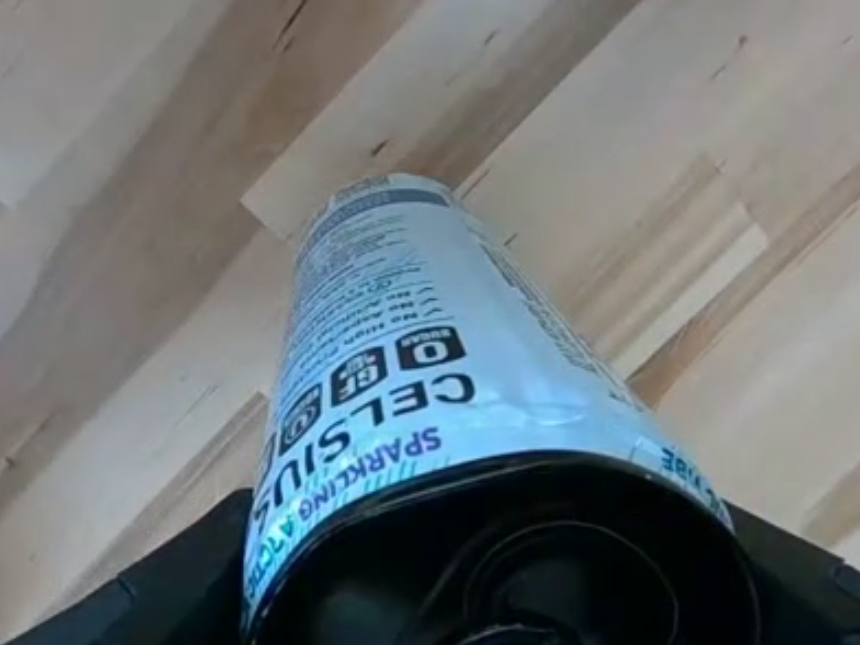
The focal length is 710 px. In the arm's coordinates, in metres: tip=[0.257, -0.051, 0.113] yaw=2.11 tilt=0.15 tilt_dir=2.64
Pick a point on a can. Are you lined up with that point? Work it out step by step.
Can: at (503, 617)
Going straight down, the gripper lands at: (449, 524)
Offset right in the picture ≈ -0.002 m
Offset up in the picture ≈ 0.006 m, after correcting for the viewing angle (in raw pixels, the point is below the landing spot)
Picture right, in the arm's axes = (cos(yaw), sin(yaw)) = (cos(2.11), sin(2.11)) = (-0.513, 0.858)
Picture up, in the arm's axes = (-sin(yaw), cos(yaw)) = (-0.858, -0.513)
Move = offset right × picture right + offset up × picture up = -0.002 × (-0.513, 0.858) + 0.006 × (-0.858, -0.513) = (-0.004, -0.005) m
Goal = tip + move = (0.257, -0.051) + (-0.004, -0.005) = (0.253, -0.056) m
Length of the move = √((-0.004)² + (-0.005)²) = 0.006 m
Lined up (within 0.02 m)? 0.006 < 0.02, so yes
